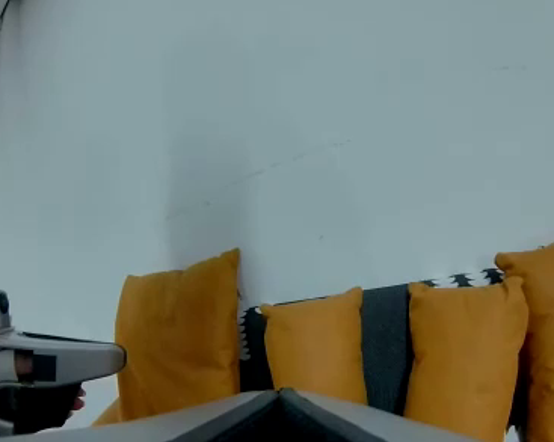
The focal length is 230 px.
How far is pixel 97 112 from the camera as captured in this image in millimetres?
565

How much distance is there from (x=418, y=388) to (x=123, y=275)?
0.87m

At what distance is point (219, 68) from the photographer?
1.474 ft

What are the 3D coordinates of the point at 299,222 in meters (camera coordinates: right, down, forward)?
(0.046, 0.002, 0.464)

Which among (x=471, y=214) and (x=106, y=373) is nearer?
(x=106, y=373)

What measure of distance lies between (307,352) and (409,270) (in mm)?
258

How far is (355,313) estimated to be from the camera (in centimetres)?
35.0

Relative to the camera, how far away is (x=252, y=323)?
48.5 cm

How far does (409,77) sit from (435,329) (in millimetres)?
416

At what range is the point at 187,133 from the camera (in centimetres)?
49.9

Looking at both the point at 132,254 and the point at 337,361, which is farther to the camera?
the point at 132,254

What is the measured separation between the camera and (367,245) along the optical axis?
1.393 feet

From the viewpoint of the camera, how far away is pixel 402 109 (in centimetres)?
36.6

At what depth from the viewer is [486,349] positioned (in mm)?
205

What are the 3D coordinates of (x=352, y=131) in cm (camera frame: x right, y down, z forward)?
(13.3, -16.3, 40.2)

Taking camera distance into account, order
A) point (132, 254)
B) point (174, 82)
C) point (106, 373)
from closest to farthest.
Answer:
point (106, 373) < point (174, 82) < point (132, 254)

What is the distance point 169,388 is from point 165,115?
23.44 inches

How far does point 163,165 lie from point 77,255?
0.64 metres

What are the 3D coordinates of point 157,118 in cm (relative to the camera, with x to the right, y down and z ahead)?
(-27.9, -25.5, 51.3)

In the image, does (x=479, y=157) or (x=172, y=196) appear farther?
(x=172, y=196)

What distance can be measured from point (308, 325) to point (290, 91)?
0.42 metres

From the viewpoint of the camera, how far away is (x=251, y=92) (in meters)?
0.44

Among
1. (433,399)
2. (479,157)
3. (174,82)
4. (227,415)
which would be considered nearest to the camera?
(227,415)
